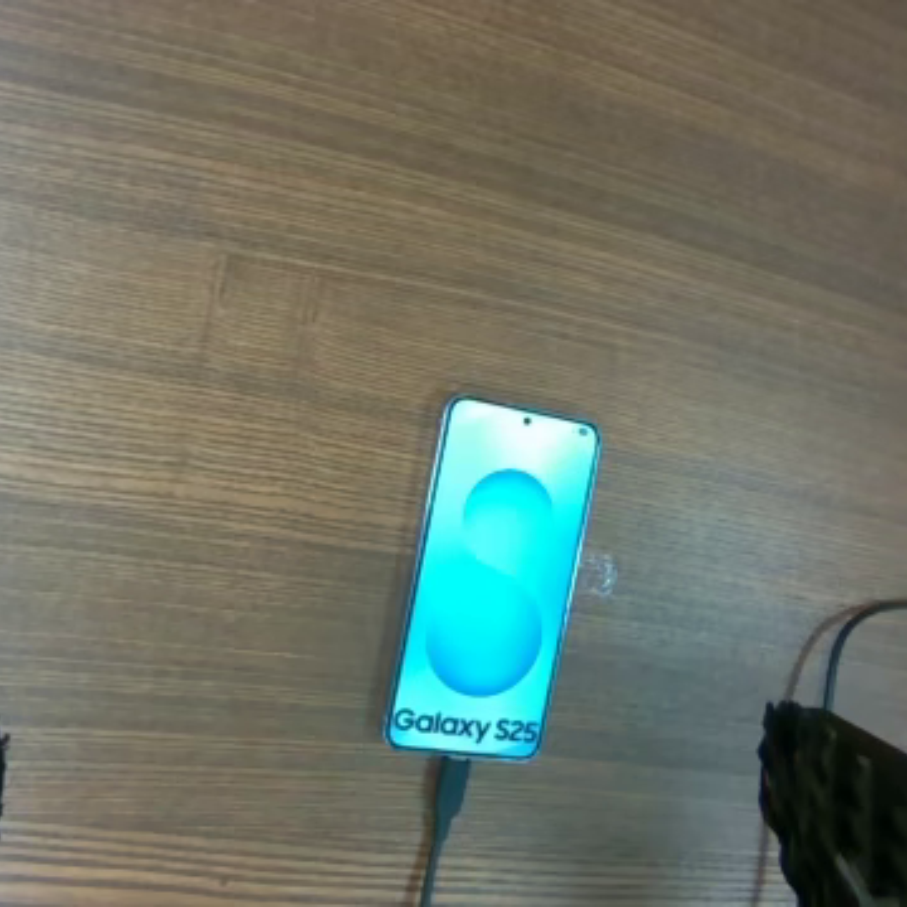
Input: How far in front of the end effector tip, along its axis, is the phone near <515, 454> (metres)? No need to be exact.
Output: 0.23 m
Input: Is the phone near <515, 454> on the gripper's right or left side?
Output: right
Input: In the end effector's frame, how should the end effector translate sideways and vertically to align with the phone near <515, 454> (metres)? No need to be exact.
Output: right: 0.05 m and down: 0.08 m
